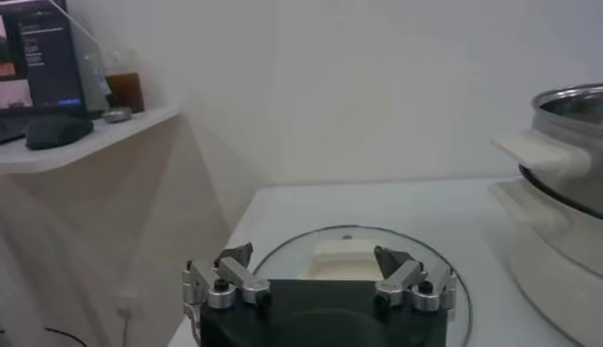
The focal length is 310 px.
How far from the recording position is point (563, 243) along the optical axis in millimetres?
295

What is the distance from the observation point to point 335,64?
626 millimetres

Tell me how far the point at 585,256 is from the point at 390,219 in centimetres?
29.3

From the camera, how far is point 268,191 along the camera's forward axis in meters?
0.71

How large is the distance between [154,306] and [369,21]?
3.207 ft

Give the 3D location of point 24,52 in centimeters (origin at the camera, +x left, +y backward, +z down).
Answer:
(59.7, -66.0, -26.3)

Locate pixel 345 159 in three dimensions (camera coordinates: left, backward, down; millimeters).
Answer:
(-94, -693, -34)

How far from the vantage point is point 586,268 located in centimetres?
28.1

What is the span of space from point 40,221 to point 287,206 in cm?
76.7

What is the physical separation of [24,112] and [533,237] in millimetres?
974

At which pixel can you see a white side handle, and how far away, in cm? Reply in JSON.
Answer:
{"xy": [556, 156], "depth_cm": 26.4}

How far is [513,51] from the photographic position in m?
0.57

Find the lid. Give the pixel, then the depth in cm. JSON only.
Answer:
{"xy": [363, 259], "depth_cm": 39.1}

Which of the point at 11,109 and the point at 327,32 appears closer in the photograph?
the point at 327,32

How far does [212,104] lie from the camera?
69.1 cm

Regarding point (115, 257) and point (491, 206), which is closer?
point (491, 206)

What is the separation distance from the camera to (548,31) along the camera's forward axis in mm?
556

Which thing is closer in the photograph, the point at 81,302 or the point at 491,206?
the point at 491,206

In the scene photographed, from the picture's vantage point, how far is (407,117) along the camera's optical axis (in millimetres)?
643
